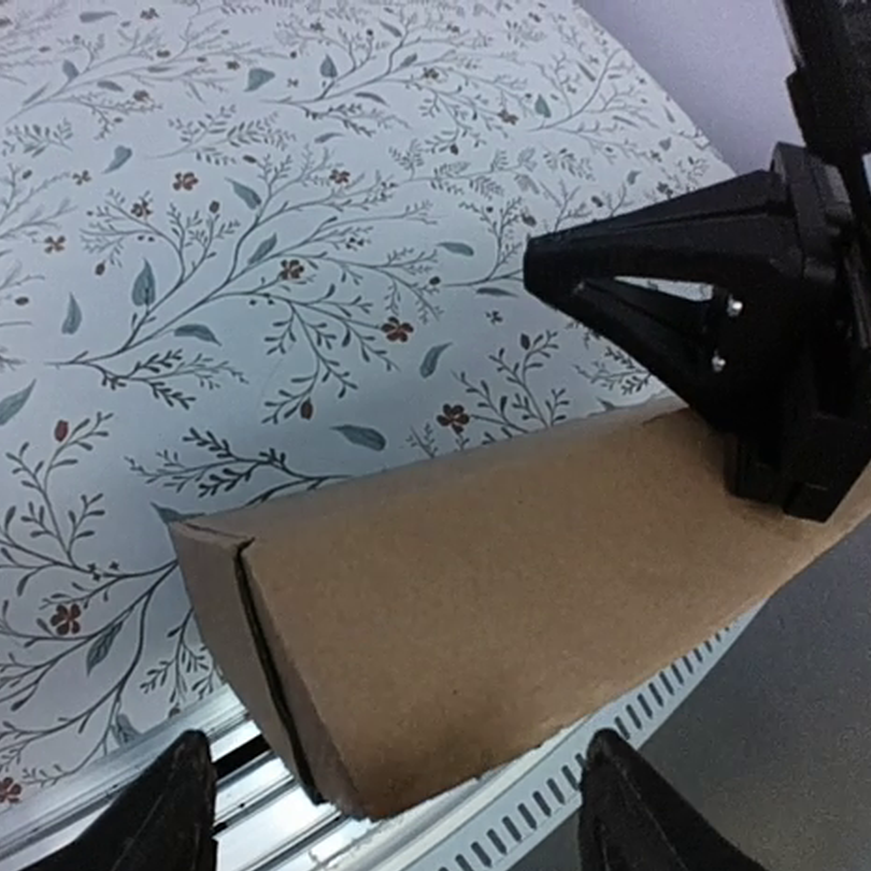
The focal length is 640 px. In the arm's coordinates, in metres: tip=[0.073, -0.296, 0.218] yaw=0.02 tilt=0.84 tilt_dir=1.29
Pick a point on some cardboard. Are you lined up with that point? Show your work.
Cardboard: pixel (410, 625)
Going straight down, the gripper lands at: (379, 759)
Offset right in the image ≈ 0.006 m
Offset up in the image ≈ 0.025 m
Image right, in the arm's axes = (cos(yaw), sin(yaw)) = (cos(0.02), sin(0.02)) = (1.000, 0.020)
Image up, in the arm's axes = (-sin(yaw), cos(yaw)) = (-0.020, 1.000)
Move = offset right × image right + offset up × image up = 0.006 × (1.000, 0.020) + 0.025 × (-0.020, 1.000) = (0.005, 0.025) m
New position = tip + move = (0.073, -0.296) + (0.005, 0.025) = (0.078, -0.271) m
Length of the move = √(0.005² + 0.025²) = 0.025 m
Lined up (within 0.02 m)? 0.025 ≥ 0.02, so no
